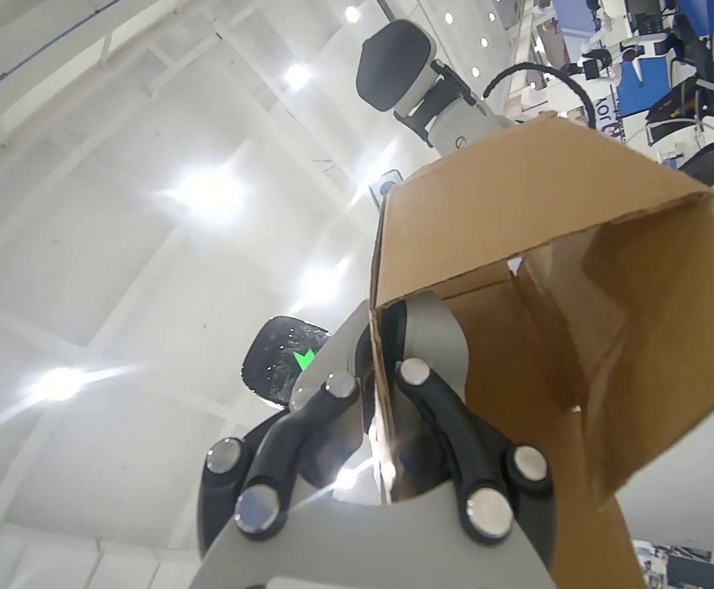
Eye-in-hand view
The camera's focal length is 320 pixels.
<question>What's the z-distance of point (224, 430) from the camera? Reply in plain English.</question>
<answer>Its depth is about 3.51 metres.</answer>
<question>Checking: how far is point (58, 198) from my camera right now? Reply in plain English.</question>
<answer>The depth is 2.72 metres.</answer>
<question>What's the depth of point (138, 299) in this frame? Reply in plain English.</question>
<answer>The camera is 3.07 metres from point (138, 299).</answer>
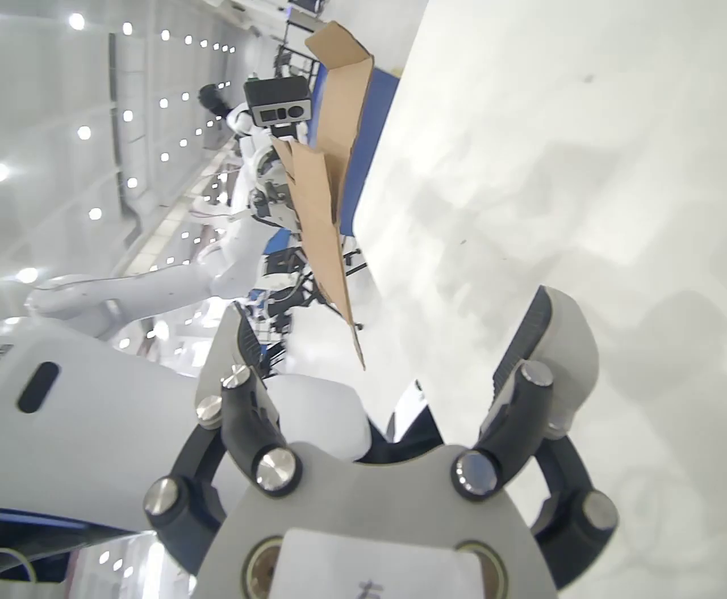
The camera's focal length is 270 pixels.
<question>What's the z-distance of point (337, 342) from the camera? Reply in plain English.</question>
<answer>Its depth is about 2.82 metres.</answer>
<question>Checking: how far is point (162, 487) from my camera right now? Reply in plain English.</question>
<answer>The depth is 0.06 metres.</answer>
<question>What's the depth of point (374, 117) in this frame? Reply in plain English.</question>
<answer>The camera is 0.94 metres from point (374, 117).</answer>
